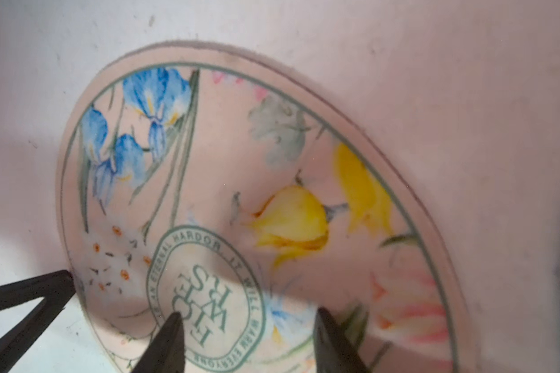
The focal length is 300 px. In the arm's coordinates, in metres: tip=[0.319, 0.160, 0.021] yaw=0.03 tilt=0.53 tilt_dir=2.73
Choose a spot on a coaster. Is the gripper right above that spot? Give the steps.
Coaster: pixel (238, 214)
Spot straight below the gripper: (272, 302)
Gap right in the image ~ -0.014 m
Gap up in the image ~ 0.029 m
Image right, in the arm's axes = (cos(yaw), sin(yaw)) = (cos(0.03), sin(0.03)) = (1.000, 0.030)
Image up, in the arm's axes = (-sin(yaw), cos(yaw)) = (-0.030, 1.000)
Move = gap right * image right + gap up * image up = -0.014 * (1.000, 0.030) + 0.029 * (-0.030, 1.000) = (-0.015, 0.029) m
Target = tip + move = (0.319, 0.160) + (-0.015, 0.029) = (0.304, 0.189) m
Length of the move = sqrt((-0.015)**2 + 0.029**2) = 0.033 m
Lined up (within 0.02 m)? 0.033 >= 0.02, so no
